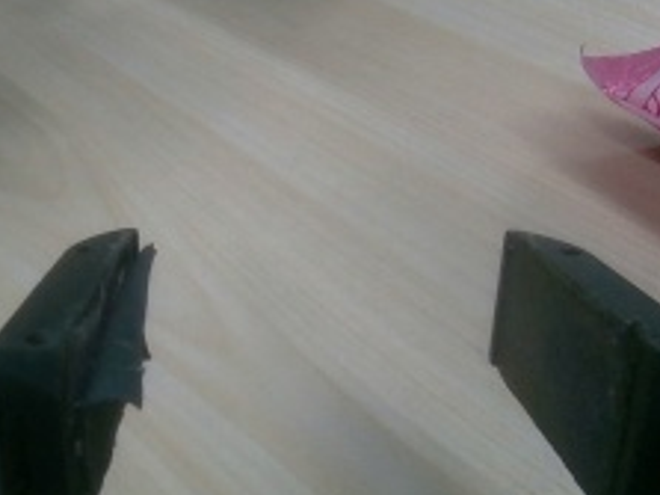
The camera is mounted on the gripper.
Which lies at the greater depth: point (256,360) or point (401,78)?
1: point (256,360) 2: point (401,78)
2

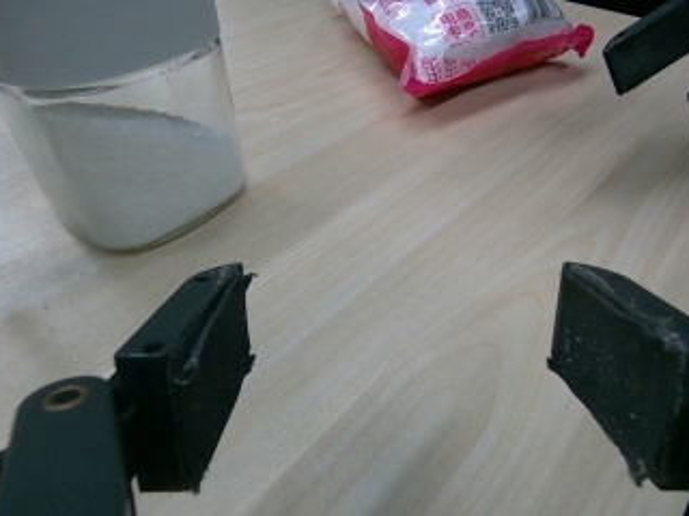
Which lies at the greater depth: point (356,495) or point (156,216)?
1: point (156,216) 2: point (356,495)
1

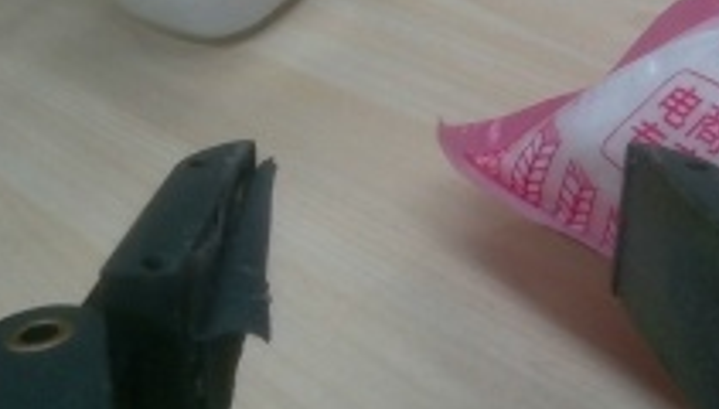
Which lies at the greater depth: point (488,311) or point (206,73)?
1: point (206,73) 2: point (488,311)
1

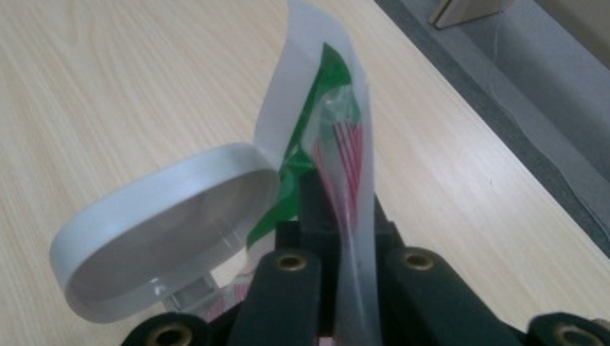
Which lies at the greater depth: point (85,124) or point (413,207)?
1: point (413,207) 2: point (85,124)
1

